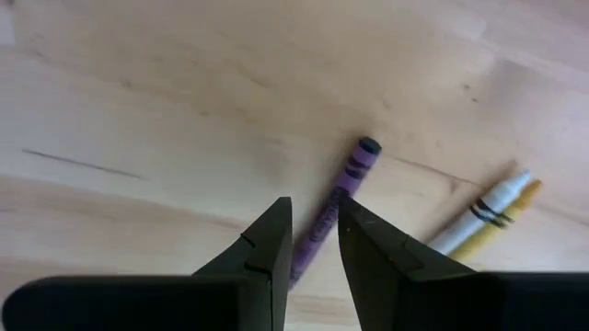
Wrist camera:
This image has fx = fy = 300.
The distance between the camera and the purple crayon @ [346, 184] comes out to 114mm.
The purple crayon @ [346, 184] and the point at [223, 197] are 47mm apart.
The distance between the lens and the point at [418, 46] is 90mm.
The point at [583, 77] appears at a camera distance of 101mm.
The z-distance from the camera to the point at [374, 235] is 76mm.
In the depth comparison of the point at [240, 44] and the point at [223, 197], the closer one is the point at [240, 44].
